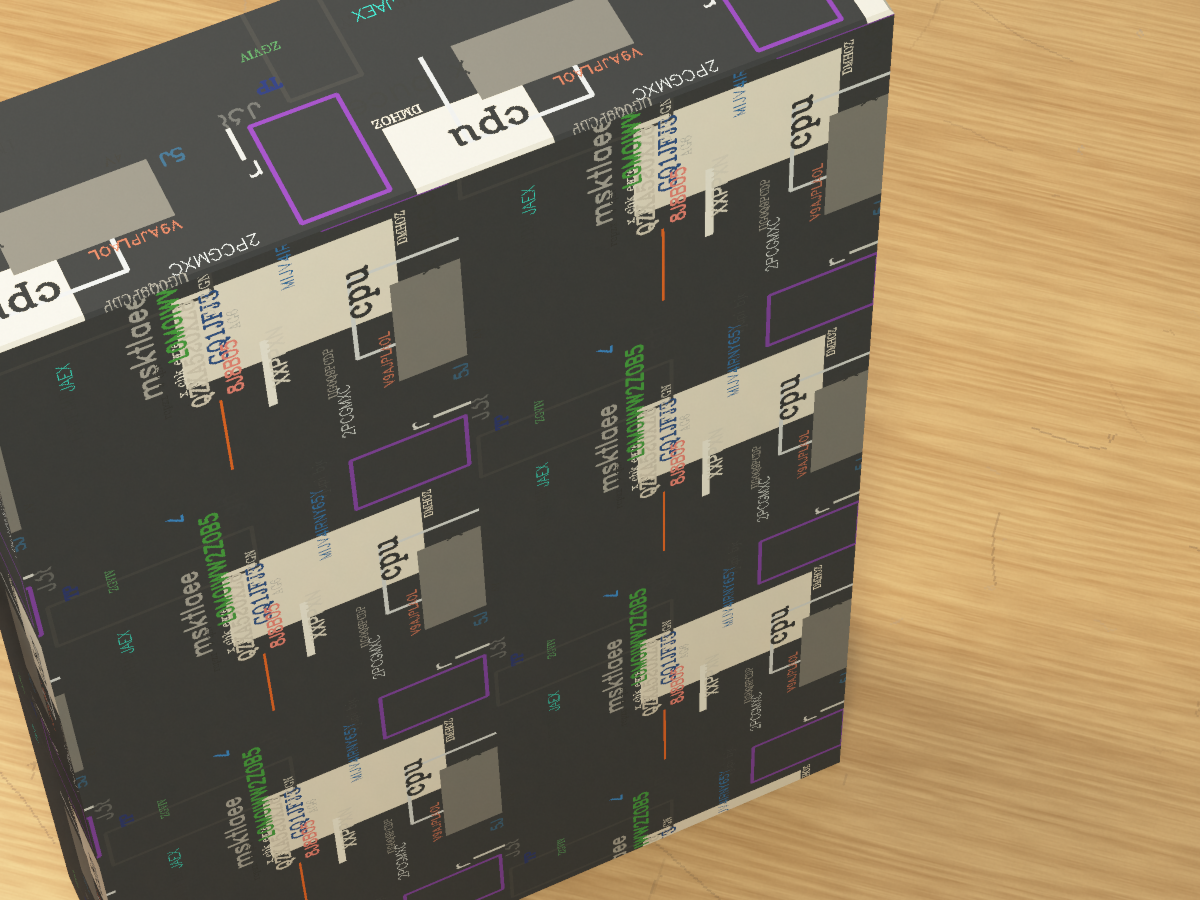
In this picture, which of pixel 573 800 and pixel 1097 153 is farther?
pixel 1097 153

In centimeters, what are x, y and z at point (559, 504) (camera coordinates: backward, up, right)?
(-83.5, -1.2, -0.9)

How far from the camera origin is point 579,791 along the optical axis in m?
0.943

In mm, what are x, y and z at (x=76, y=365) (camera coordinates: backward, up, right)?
(-720, 16, -98)

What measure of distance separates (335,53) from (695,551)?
0.182 meters

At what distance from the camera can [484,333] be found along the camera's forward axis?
30.37 inches

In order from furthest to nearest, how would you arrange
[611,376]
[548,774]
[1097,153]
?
[1097,153] > [548,774] > [611,376]

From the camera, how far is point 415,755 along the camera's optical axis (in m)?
0.893

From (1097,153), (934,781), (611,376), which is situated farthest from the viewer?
(1097,153)

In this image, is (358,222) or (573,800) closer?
(358,222)

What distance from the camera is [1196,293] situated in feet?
3.538

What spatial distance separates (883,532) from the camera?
103.5cm

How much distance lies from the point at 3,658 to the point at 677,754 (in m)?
0.191

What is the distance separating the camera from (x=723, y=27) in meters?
0.746

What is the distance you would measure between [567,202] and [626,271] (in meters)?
0.032

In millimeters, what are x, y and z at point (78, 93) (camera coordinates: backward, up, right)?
(-740, 69, -101)

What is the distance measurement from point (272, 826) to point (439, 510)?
113mm

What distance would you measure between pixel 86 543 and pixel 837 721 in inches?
10.64

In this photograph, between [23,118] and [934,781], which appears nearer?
[23,118]

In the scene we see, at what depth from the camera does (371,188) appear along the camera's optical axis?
726 mm

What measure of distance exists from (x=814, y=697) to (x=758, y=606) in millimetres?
58

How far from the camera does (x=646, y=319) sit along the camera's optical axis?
0.794 meters

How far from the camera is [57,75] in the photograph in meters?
1.129
